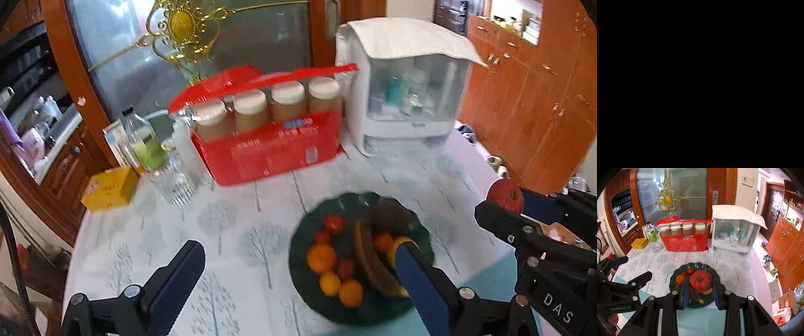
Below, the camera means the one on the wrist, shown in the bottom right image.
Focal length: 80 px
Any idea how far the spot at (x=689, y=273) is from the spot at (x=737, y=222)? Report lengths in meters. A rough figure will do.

0.35 m

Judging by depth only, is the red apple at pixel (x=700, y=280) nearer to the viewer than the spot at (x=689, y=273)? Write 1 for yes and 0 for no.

1

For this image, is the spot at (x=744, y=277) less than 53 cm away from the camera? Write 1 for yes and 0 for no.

1

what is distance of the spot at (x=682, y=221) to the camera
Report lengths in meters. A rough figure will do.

0.38 m

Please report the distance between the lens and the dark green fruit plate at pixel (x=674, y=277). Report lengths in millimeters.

369 mm

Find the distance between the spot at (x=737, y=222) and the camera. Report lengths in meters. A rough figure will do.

0.34 m

